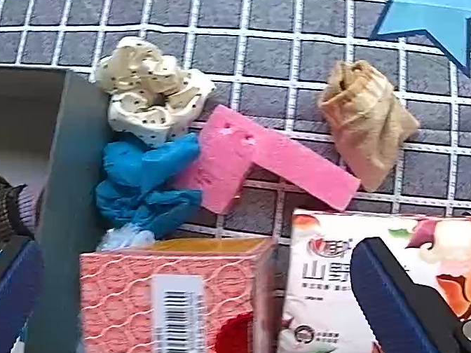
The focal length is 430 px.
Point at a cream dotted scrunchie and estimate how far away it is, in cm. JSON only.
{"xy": [153, 93], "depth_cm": 31.6}
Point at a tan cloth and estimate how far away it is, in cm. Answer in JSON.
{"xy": [371, 114], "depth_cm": 25.5}
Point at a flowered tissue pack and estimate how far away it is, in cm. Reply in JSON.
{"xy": [444, 263], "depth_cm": 21.1}
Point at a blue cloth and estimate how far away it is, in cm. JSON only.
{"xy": [143, 181], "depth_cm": 27.5}
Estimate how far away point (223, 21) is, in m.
0.34
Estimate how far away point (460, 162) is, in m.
0.28
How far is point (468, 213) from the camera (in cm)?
26.6
